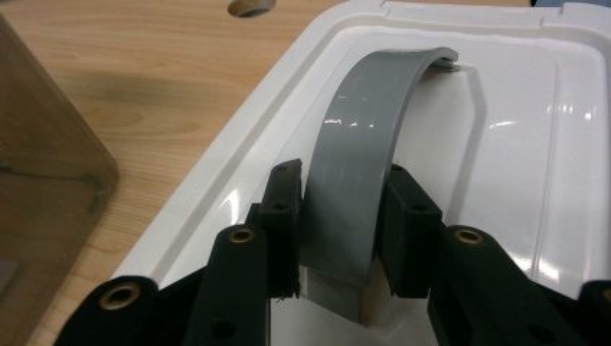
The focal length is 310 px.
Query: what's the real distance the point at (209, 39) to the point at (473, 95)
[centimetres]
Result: ~22.4 cm
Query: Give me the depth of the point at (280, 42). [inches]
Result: ~10.6 in
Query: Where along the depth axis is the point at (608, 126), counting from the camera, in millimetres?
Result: ~160 mm
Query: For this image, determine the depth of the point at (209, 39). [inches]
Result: ~11.2 in
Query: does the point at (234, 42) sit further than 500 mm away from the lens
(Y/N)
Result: N
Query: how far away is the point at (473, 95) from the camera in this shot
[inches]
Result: ~7.4 in
